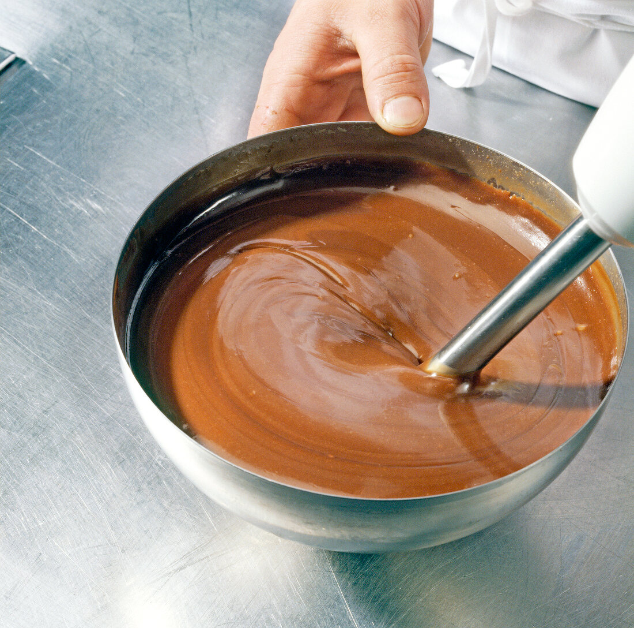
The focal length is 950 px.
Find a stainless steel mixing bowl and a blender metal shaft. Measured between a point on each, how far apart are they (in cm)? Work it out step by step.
Stainless steel mixing bowl: at (291, 500), depth ≈ 39.7 cm
Blender metal shaft: at (519, 301), depth ≈ 42.6 cm
Offset across the image ≈ 13.1 cm
Depth offset = 42.6 - 39.7 = 2.9 cm
Total distance = √(offset across the image² + depth offset²) = √(13.1² + 2.9²) = 13.4 cm
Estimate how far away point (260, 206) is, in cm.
56.6
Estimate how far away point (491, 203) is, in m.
0.563
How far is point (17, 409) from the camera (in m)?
0.537
